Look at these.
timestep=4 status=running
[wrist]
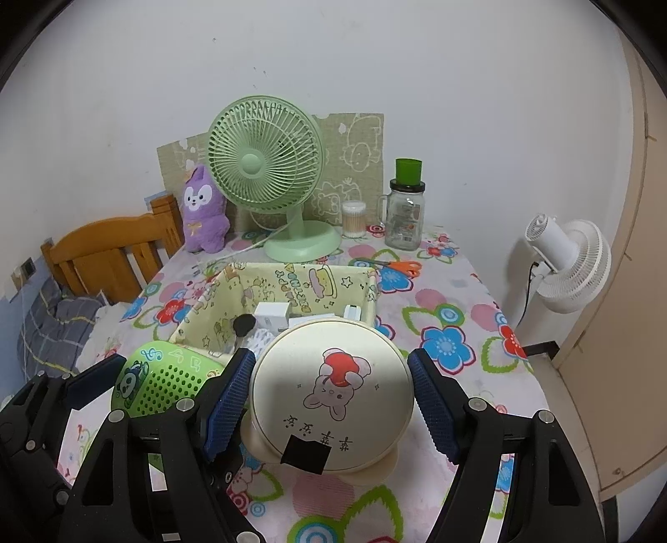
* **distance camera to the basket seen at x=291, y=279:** 0.32 m
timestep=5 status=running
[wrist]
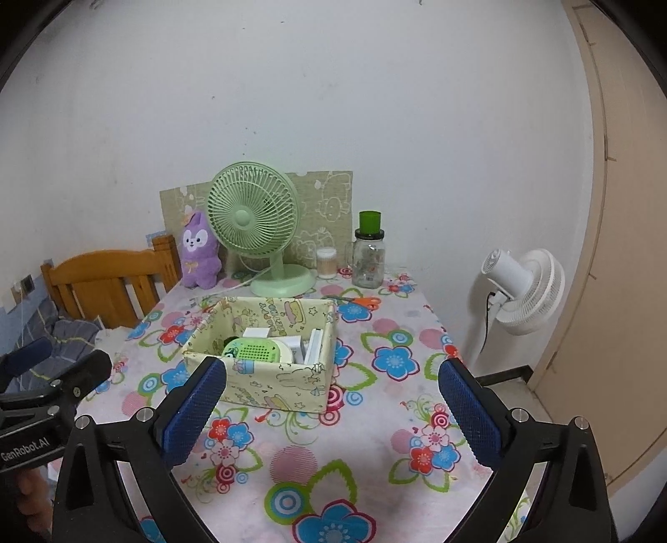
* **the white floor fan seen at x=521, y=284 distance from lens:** 0.61 m
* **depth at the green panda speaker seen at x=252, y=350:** 0.35 m
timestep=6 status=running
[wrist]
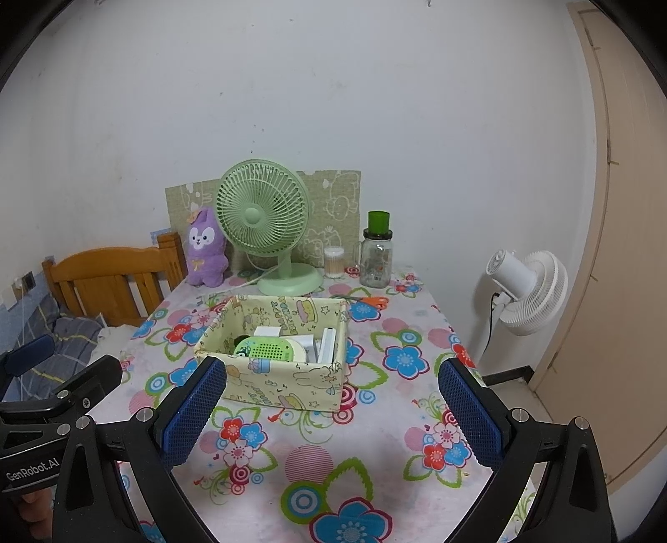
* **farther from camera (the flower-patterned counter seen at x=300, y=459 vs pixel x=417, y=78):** Pixel x=417, y=78
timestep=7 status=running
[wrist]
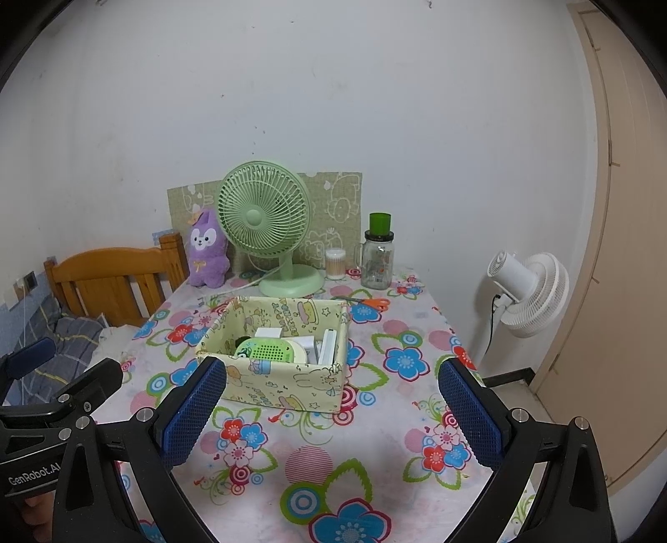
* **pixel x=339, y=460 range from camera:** 0.26 m
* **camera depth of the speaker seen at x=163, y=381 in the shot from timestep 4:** 0.12 m
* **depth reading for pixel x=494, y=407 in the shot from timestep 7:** 0.07 m
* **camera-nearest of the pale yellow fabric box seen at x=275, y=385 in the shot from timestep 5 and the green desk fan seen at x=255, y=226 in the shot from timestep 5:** The pale yellow fabric box
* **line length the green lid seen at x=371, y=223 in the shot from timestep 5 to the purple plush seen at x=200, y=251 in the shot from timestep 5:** 0.45 m
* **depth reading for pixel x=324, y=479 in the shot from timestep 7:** 0.24 m
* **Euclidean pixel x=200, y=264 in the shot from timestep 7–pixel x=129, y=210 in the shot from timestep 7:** 0.38 m
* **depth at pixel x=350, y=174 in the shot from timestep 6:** 0.65 m
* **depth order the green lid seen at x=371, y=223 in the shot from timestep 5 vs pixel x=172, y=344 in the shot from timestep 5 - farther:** The green lid seen at x=371, y=223 in the shot from timestep 5
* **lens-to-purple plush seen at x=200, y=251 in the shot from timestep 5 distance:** 0.63 m
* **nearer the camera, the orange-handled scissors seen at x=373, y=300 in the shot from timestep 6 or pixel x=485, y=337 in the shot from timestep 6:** The orange-handled scissors seen at x=373, y=300 in the shot from timestep 6
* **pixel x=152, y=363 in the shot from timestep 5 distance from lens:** 0.39 m
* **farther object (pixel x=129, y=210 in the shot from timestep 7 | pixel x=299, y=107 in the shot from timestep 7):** Pixel x=129, y=210 in the shot from timestep 7
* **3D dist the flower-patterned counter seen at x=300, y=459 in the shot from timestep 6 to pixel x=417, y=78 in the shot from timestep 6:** 0.88 m
